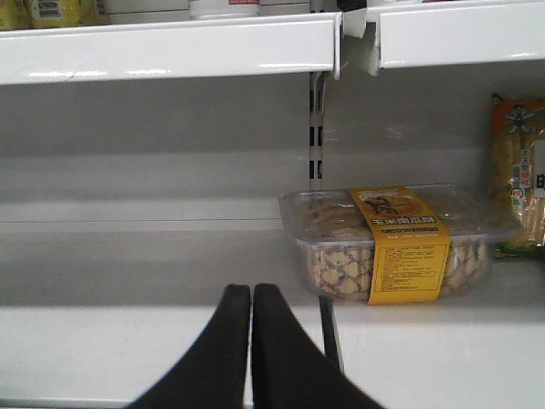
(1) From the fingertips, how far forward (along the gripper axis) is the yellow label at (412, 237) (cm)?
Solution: 30.3 cm.
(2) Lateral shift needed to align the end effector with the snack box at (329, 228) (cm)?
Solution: Right 8.5 cm.
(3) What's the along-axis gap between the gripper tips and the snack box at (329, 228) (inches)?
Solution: 13.5 in.
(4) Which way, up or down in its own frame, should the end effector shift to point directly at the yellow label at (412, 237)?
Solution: Down.
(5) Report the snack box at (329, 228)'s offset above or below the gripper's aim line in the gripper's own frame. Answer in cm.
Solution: Down 12.7 cm.
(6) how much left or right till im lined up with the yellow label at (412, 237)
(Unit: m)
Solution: Right 0.159 m.
